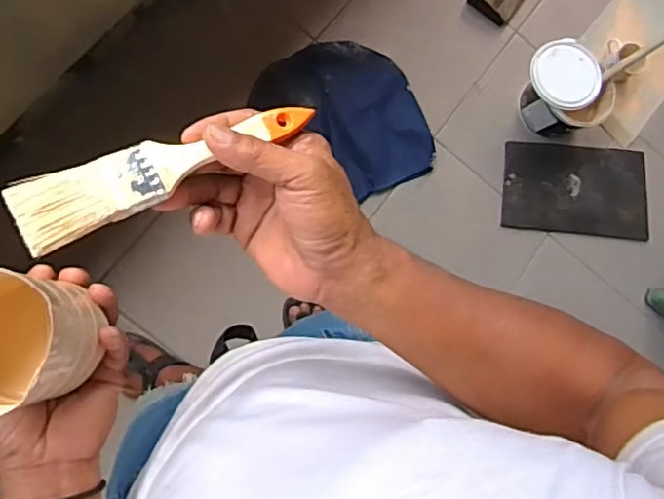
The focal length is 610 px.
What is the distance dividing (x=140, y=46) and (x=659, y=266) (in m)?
1.45

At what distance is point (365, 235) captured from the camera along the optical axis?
39.0cm

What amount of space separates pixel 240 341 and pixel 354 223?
0.734 ft

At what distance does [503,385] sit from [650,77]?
152.1 cm

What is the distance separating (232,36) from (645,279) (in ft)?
4.18

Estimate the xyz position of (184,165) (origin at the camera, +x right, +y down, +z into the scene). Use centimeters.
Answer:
(-8.5, -5.2, 36.2)

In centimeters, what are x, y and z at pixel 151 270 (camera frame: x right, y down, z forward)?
(-40.4, 3.5, 143.9)

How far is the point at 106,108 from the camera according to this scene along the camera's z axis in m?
1.45

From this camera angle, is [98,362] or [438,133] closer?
[98,362]

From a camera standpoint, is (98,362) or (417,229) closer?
(98,362)

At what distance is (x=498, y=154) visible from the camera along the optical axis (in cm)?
152.8

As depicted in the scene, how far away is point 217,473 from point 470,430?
0.16m

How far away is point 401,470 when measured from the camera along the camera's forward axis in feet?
0.90

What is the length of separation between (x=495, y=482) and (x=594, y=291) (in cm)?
144.8

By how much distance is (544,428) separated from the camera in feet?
1.40

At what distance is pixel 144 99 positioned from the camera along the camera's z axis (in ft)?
4.85

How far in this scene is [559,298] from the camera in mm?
1546

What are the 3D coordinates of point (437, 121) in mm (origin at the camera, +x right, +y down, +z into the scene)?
(275, -337, 1516)

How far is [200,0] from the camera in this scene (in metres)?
1.47

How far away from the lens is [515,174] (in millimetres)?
1529
